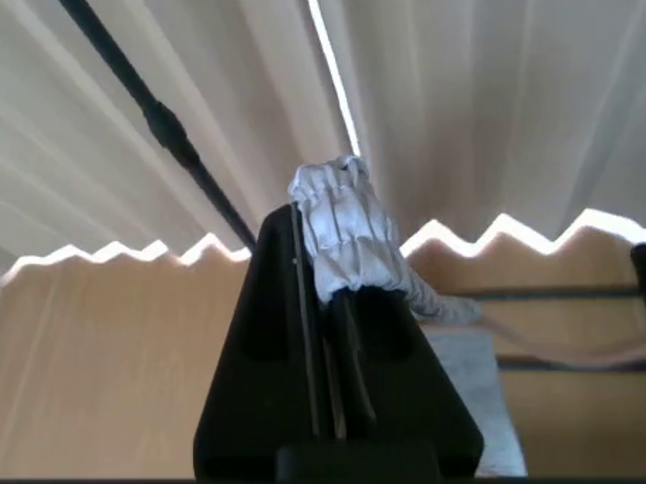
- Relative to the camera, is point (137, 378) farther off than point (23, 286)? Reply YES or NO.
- NO
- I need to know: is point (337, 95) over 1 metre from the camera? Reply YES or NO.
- NO
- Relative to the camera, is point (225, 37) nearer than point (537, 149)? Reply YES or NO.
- YES
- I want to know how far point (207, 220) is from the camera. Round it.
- The z-distance from the camera to point (207, 220) is 1.3 metres.
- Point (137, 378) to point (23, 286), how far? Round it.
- The straight-line distance between point (137, 378) and point (23, 286) is 0.6 metres.
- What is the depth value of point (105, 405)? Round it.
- Point (105, 405) appears at a camera distance of 1.3 metres.
